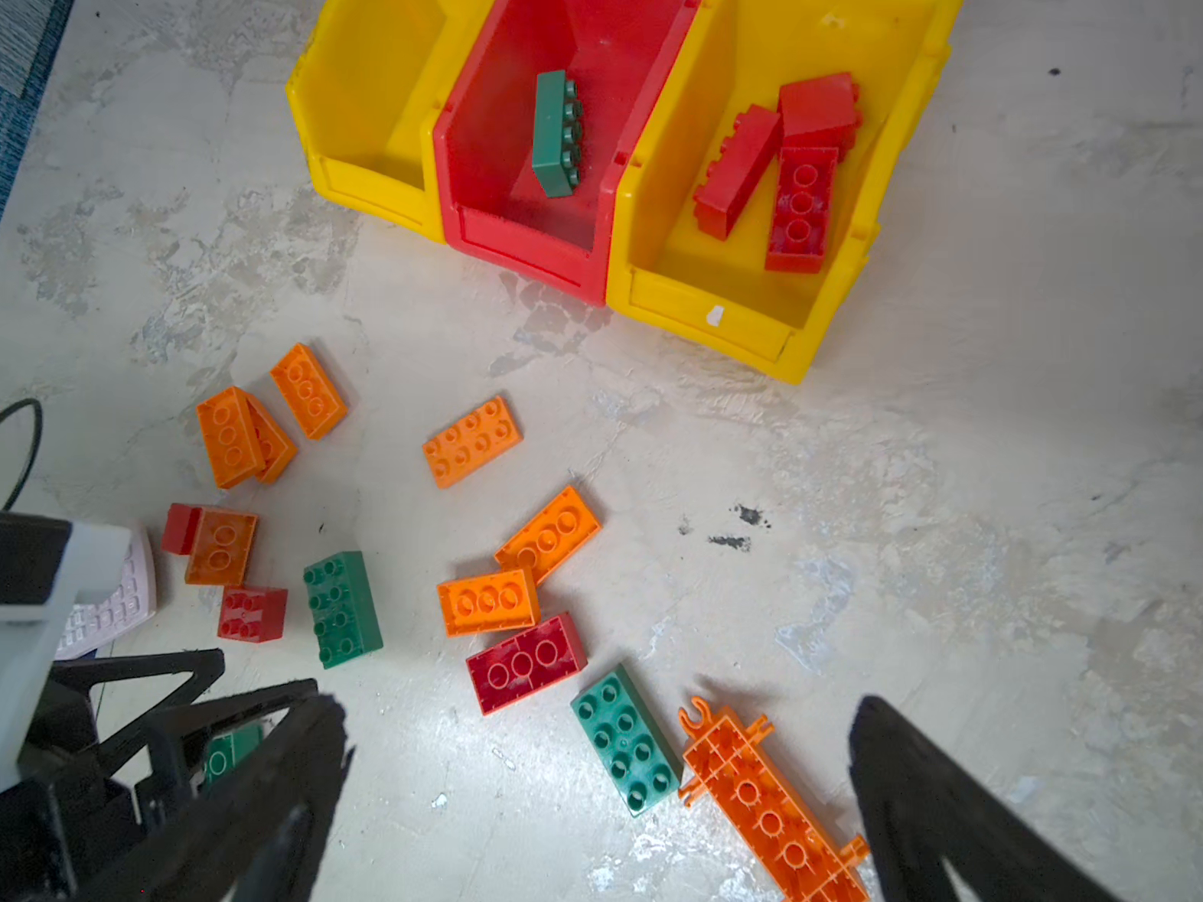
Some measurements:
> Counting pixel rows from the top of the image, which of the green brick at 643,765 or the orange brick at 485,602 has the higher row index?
The green brick.
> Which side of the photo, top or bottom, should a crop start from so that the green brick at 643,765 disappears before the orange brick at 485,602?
Bottom.
